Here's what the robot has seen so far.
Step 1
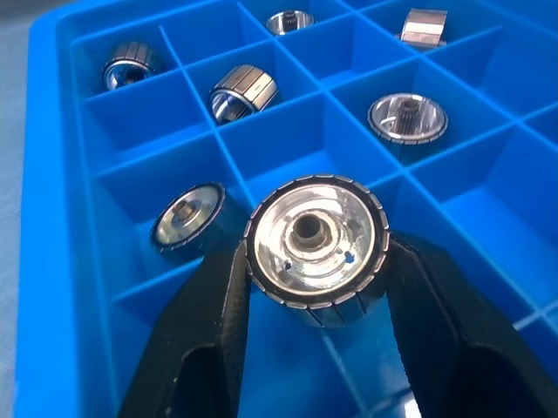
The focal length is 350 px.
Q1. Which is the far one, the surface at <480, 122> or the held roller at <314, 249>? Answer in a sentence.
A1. Of the two, the surface at <480, 122> and the held roller at <314, 249>, the farther is the surface at <480, 122>.

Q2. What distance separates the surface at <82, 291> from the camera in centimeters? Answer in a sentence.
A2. In camera coordinates, the surface at <82, 291> has a depth of 9.1 cm.

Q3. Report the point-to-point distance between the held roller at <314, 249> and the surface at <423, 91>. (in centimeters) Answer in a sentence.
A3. The distance separating the held roller at <314, 249> and the surface at <423, 91> is roughly 11.5 cm.

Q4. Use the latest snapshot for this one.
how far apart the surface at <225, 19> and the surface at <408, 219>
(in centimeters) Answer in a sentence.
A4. The vector from the surface at <225, 19> to the surface at <408, 219> has a length of 17.7 cm.

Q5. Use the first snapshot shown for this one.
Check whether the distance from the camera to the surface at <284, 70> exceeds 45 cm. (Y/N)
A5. N

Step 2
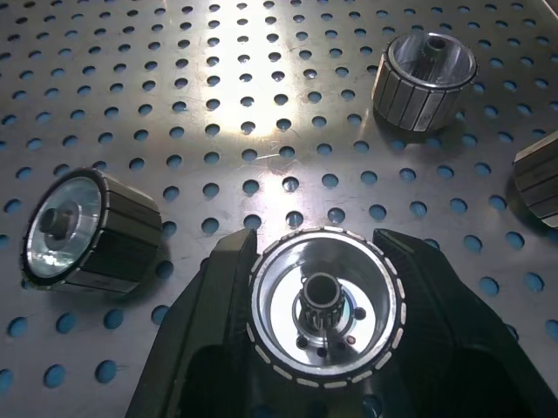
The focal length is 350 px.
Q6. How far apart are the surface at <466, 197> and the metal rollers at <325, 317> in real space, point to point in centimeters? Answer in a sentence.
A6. The distance separating the surface at <466, 197> and the metal rollers at <325, 317> is roughly 8.2 cm.

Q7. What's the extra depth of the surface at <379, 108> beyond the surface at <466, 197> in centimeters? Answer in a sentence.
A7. The depth gap between the surface at <466, 197> and the farther surface at <379, 108> is 2.0 cm.

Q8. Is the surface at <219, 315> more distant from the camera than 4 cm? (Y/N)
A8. Y

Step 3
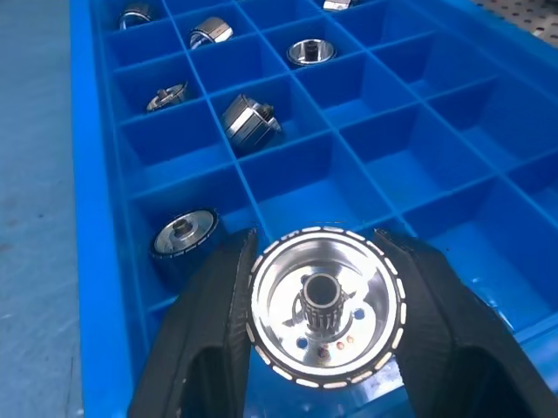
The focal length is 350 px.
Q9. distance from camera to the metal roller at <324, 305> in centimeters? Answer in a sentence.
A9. The range from the camera to the metal roller at <324, 305> is 7.2 cm.

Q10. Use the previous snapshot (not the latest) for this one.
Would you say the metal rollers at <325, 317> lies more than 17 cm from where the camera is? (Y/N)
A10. N

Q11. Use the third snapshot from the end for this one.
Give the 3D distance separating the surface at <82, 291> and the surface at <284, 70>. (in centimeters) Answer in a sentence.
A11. The surface at <284, 70> lies at a distance from the surface at <82, 291> of about 14.3 cm.

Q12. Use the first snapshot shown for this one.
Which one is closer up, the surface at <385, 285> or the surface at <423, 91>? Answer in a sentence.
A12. When the surface at <385, 285> and the surface at <423, 91> are compared by distance to the camera, the closer is the surface at <385, 285>.

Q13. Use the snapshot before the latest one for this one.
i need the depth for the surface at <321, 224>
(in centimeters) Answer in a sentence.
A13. The range from the camera to the surface at <321, 224> is 12.7 cm.

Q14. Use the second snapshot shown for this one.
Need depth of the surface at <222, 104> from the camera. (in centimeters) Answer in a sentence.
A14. Relative to the camera, the surface at <222, 104> sits at a depth of 16.1 cm.

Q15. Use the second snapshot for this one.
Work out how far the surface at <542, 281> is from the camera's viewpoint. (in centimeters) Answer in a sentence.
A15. Seen from the camera, the surface at <542, 281> lies at a depth of 11.3 cm.

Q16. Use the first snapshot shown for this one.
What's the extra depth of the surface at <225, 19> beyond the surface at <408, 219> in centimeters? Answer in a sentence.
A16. Subtracting the depth of the surface at <408, 219> from that of the surface at <225, 19> gives 9.4 cm.

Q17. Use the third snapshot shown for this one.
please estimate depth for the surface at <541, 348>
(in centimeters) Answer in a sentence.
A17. The surface at <541, 348> lies at roughly 9.3 cm from the camera.

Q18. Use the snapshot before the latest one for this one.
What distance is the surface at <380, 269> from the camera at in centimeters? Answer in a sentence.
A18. From where the picture was taken, the surface at <380, 269> is about 8.6 cm away.

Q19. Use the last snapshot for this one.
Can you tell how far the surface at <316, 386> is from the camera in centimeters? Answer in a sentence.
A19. From where the picture was taken, the surface at <316, 386> is about 7.2 cm away.

